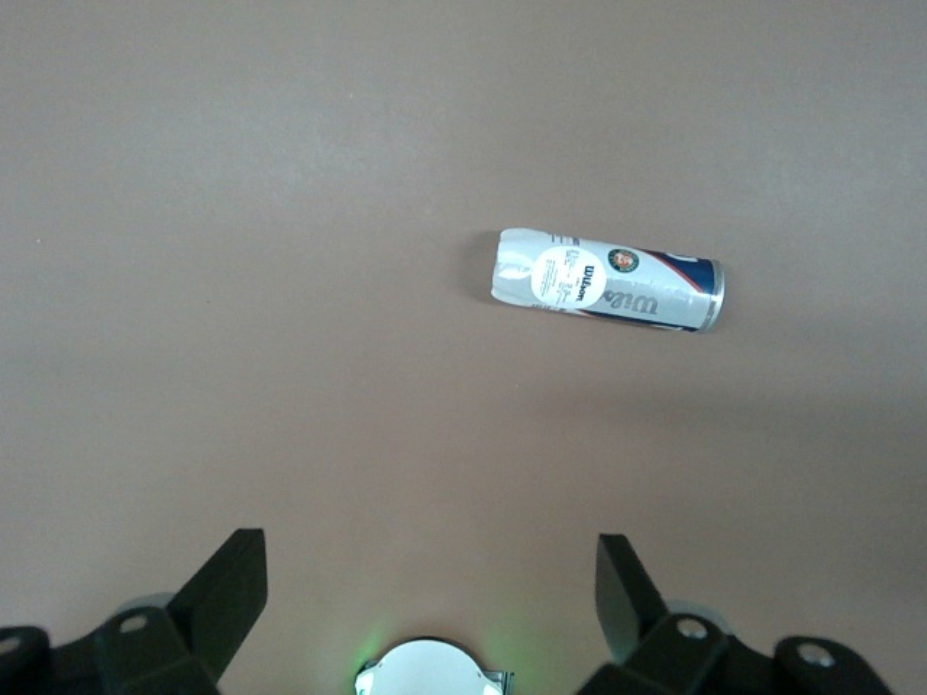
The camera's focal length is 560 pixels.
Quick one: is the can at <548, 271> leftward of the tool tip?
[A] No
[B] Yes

[A] No

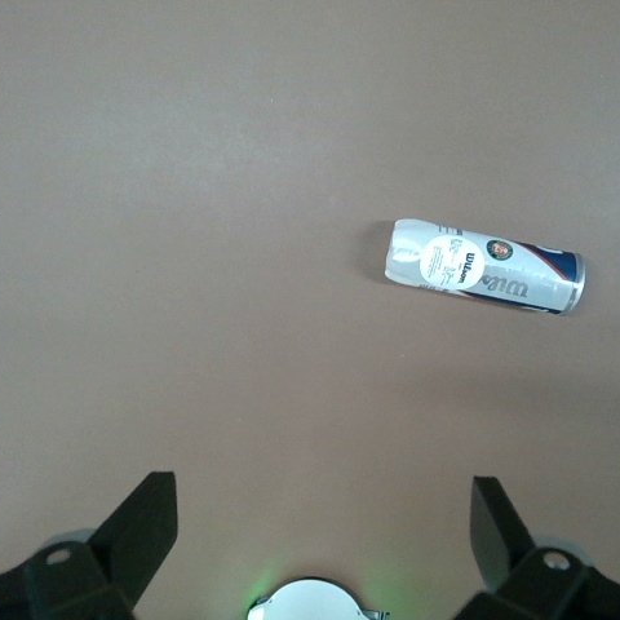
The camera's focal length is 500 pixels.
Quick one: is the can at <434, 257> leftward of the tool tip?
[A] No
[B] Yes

[A] No

